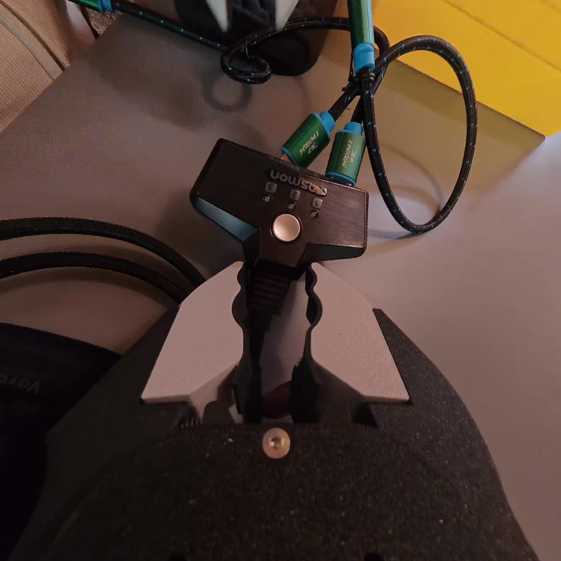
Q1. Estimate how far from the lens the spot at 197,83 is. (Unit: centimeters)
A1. ~17.4 centimeters

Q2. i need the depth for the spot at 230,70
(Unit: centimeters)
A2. ~16.2 centimeters

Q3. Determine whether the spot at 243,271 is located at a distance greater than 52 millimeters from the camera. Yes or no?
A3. yes

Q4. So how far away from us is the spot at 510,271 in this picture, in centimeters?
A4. ~21.3 centimeters

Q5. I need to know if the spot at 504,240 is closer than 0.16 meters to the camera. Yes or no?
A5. no

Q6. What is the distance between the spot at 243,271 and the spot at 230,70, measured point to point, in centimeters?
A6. ~14.6 centimeters

